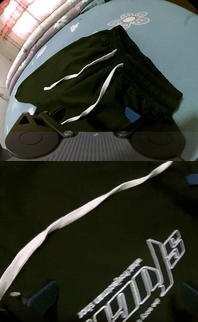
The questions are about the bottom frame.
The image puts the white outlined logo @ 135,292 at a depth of 16.1 cm.
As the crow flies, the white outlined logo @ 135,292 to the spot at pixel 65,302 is 6.0 cm.
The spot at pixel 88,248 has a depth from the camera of 16.8 cm.
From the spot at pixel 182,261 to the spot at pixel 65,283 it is 11.9 cm.
